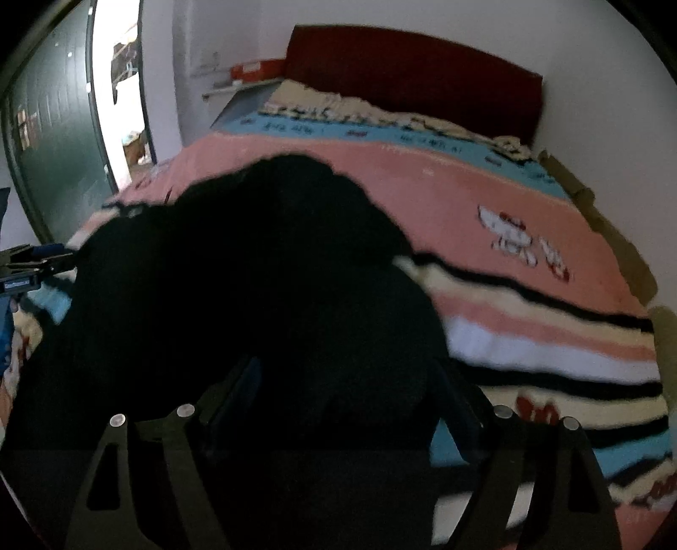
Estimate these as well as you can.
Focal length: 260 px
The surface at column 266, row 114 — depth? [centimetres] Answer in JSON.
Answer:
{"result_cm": 100}
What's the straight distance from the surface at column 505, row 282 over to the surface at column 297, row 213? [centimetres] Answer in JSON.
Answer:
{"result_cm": 35}
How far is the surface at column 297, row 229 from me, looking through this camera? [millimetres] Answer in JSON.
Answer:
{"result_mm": 287}
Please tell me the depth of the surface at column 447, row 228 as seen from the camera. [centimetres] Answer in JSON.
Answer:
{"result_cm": 48}
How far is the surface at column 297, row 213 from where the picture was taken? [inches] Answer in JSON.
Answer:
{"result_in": 12}
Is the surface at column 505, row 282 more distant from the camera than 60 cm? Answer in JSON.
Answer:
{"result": false}
